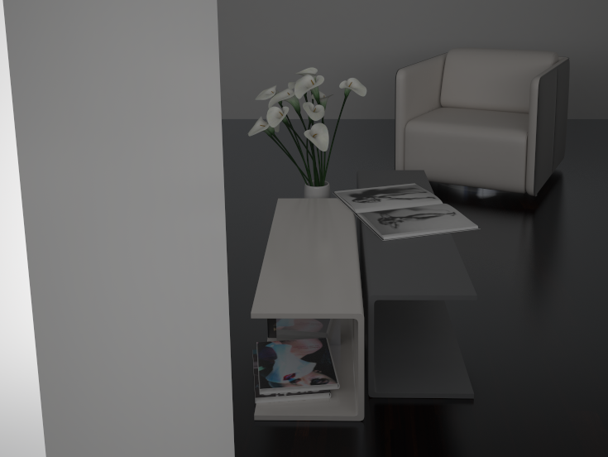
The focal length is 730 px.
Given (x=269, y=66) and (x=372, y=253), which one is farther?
(x=269, y=66)

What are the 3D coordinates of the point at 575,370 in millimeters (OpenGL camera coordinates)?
(820, -421, -2295)

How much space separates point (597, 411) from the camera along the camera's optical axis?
2104mm

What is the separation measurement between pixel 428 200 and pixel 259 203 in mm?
1269

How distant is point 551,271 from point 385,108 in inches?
119

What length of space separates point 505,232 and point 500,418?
1.45 meters

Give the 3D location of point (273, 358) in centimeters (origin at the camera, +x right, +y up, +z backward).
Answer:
(-9, -38, -229)

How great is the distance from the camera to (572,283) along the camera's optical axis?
2.86 meters

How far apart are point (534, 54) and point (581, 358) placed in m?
2.27

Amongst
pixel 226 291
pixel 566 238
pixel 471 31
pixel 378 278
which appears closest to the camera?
pixel 226 291

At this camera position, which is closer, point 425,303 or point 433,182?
point 425,303

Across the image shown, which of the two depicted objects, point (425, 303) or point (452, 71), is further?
point (452, 71)

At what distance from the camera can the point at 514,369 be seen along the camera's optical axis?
2306 millimetres

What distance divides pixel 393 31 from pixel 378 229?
3.42m

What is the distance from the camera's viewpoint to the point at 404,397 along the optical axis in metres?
2.17

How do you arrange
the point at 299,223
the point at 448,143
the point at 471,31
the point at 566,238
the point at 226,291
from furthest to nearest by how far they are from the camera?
the point at 471,31
the point at 448,143
the point at 566,238
the point at 299,223
the point at 226,291

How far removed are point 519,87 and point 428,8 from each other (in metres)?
1.64

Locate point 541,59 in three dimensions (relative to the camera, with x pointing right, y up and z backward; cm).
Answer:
(136, 96, -406)

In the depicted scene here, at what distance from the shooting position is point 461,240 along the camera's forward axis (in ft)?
10.8

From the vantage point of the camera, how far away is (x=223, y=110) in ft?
19.2

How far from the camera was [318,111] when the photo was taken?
2805 mm

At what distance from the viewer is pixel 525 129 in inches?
145

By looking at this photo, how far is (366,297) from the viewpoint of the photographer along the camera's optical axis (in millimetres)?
2266
